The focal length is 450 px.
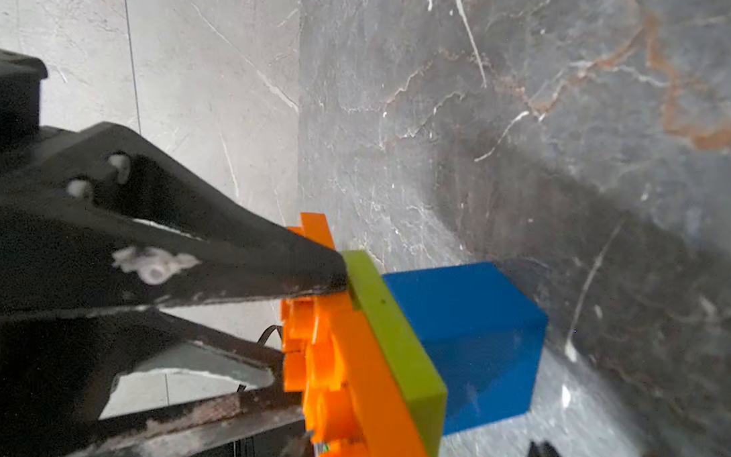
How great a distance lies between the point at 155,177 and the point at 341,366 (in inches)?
2.93

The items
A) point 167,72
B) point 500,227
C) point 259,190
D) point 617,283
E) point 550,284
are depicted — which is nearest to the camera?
point 617,283

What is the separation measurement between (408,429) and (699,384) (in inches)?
2.22

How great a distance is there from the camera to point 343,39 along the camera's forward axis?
0.320 meters

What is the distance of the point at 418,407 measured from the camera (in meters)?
0.095

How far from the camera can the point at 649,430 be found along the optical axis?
0.092 meters

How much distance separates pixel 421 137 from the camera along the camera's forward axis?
198mm

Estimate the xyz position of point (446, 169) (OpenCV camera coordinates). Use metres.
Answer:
(0.033, -0.022, 0.176)

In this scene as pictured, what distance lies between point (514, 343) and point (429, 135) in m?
0.096

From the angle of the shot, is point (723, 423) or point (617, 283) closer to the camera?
point (723, 423)

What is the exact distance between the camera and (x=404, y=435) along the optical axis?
86 millimetres

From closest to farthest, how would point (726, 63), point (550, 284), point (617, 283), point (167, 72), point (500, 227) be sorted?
point (726, 63)
point (617, 283)
point (550, 284)
point (500, 227)
point (167, 72)

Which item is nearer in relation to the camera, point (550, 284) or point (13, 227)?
point (13, 227)

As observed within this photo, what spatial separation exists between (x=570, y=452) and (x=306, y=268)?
0.084 m

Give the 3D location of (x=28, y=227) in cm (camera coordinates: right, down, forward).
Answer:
(-5.9, 0.0, 8.9)

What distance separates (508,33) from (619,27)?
0.044m

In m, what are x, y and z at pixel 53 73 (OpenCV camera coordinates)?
(-0.333, -0.159, 0.535)

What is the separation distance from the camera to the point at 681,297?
8.2cm

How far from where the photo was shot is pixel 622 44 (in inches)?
3.57

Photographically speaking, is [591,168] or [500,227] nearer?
[591,168]

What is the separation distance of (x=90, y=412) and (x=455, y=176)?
0.423 feet

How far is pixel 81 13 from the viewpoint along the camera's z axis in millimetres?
517

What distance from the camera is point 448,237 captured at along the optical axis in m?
0.180
